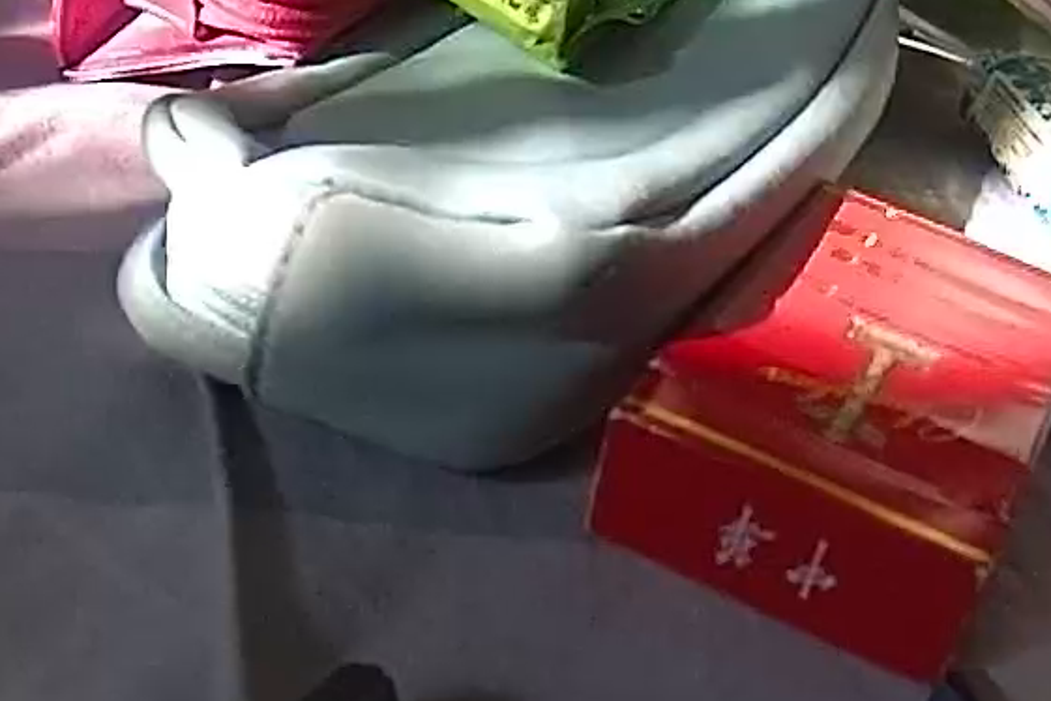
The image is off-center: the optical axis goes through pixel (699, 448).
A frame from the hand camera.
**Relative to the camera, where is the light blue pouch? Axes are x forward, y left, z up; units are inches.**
(7.3, 0.8, 0.8)

